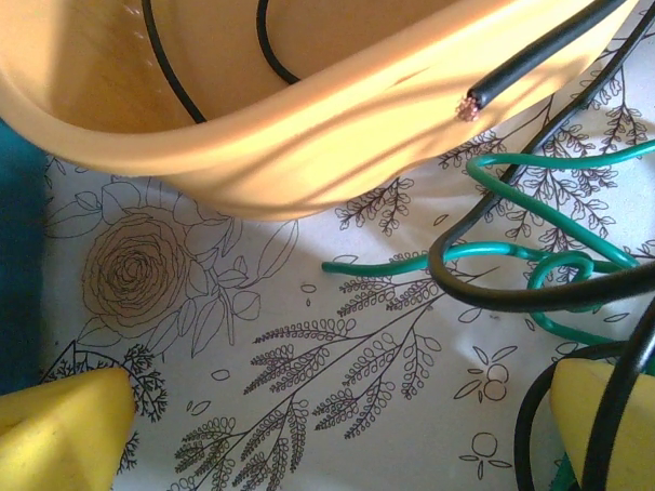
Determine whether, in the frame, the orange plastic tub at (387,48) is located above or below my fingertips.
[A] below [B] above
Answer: B
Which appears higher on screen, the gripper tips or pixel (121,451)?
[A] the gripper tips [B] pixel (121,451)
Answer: A
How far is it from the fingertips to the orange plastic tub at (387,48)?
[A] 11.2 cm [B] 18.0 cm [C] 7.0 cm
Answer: C
